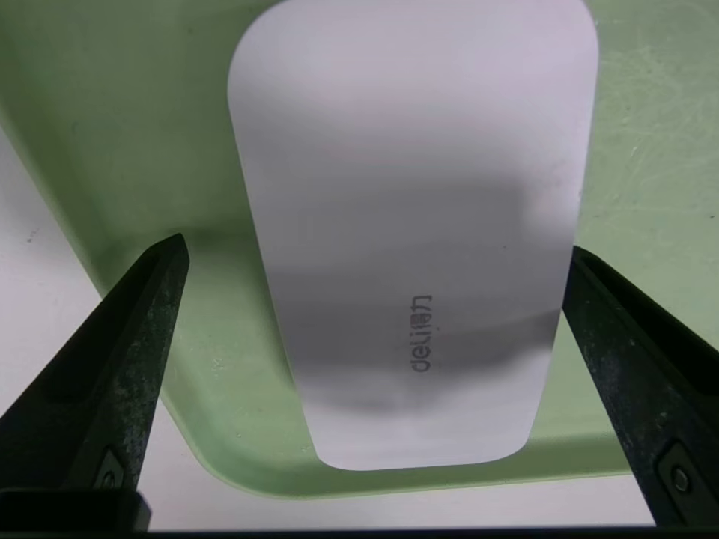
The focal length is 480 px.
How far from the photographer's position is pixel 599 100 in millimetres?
110

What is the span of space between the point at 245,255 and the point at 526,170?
7.6cm

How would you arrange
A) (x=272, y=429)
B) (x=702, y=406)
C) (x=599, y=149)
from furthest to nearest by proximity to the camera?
1. (x=272, y=429)
2. (x=599, y=149)
3. (x=702, y=406)

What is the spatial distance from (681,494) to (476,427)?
54mm

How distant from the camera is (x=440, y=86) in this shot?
80mm

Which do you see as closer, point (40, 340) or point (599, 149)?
point (599, 149)

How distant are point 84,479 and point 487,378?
0.085 m

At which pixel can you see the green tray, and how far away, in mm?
(675, 150), 118 mm

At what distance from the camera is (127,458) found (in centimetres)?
8.1

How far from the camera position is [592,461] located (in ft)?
0.586

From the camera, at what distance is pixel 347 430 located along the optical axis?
12.8 cm

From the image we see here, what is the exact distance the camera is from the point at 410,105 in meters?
0.081

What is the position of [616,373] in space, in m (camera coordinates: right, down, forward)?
(0.050, 0.020, 0.097)

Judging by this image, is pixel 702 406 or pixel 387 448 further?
pixel 387 448

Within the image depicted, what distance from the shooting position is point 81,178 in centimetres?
11.5

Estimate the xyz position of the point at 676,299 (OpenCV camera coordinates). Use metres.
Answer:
(0.091, 0.009, 0.144)

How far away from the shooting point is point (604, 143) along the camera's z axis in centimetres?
11.6

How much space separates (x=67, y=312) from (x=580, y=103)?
14.6cm
